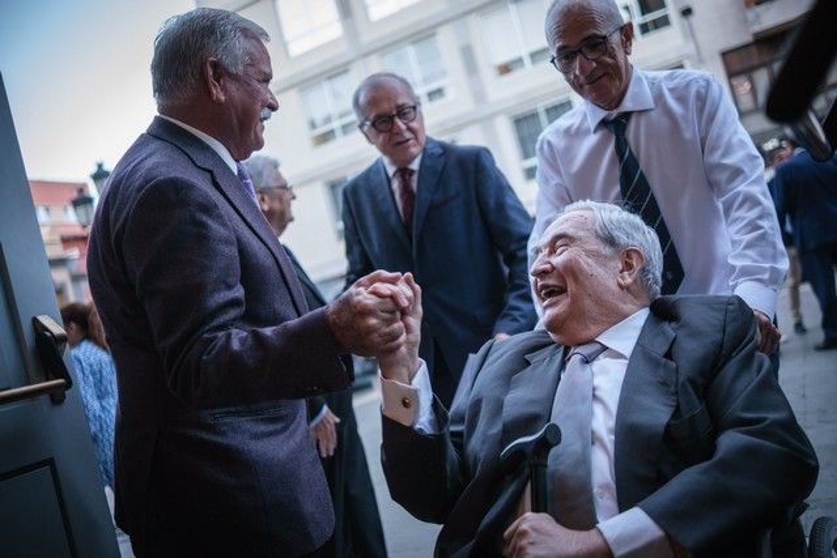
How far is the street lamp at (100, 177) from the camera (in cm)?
556.6
